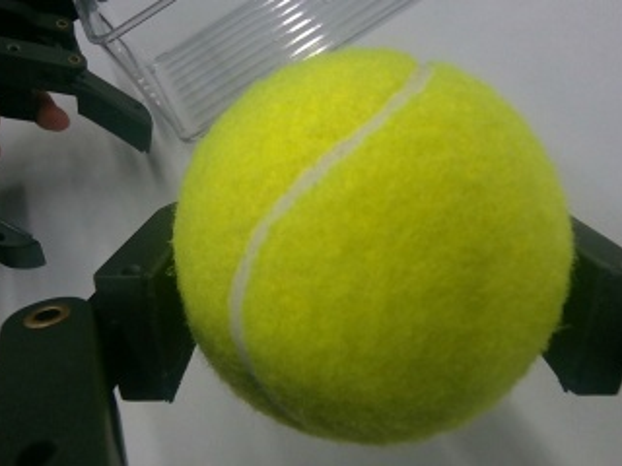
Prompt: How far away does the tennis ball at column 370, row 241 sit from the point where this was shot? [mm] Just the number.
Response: 48

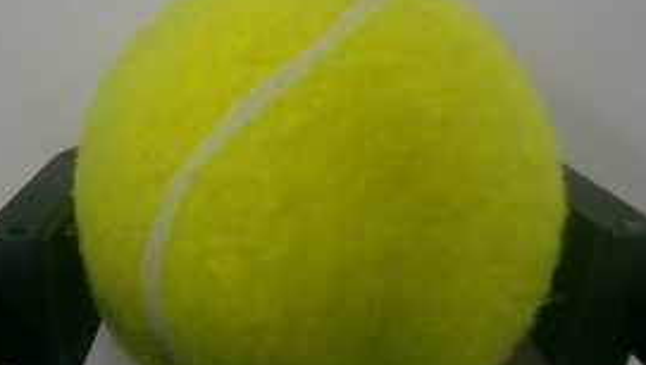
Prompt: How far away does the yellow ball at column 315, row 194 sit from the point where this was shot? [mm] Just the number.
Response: 48

